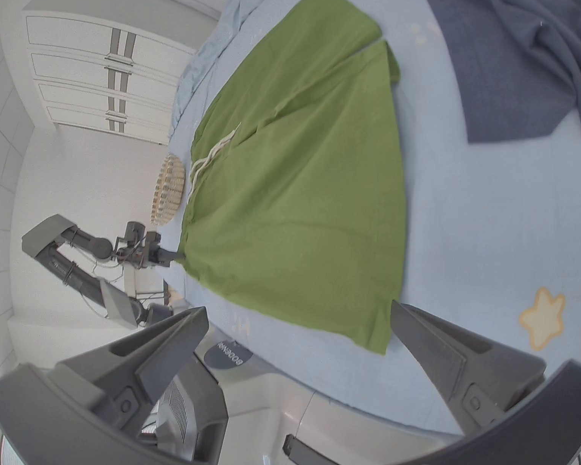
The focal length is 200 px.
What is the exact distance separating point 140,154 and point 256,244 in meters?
3.025

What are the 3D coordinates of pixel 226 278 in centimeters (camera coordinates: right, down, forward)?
(-10.5, 7.5, 31.0)

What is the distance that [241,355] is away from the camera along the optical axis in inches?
10.29

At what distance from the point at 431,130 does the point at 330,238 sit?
12.0 cm

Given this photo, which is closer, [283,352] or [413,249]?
[413,249]

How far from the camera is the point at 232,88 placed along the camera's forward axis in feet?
1.167

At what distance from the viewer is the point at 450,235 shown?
106mm

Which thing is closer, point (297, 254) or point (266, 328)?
point (297, 254)

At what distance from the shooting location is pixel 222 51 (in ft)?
1.777

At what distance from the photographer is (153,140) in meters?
2.034

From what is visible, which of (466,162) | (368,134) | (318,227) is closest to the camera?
(466,162)

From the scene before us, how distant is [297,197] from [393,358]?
6.69 inches

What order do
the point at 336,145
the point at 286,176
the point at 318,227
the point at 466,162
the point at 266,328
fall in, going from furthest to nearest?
the point at 266,328
the point at 286,176
the point at 318,227
the point at 336,145
the point at 466,162

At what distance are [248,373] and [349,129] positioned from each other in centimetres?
29.6

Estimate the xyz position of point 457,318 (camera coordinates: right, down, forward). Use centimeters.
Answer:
(10.8, 5.8, 9.9)

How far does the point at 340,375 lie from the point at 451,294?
124 mm

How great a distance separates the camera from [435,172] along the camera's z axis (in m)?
0.113

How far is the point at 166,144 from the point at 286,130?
2.763 meters

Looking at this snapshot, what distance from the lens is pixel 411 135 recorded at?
0.124 metres

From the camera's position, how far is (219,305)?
35.2 centimetres

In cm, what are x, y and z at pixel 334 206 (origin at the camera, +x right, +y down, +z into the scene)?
(3.9, -2.3, 17.1)

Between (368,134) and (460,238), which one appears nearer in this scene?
(460,238)

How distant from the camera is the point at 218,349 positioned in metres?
0.281
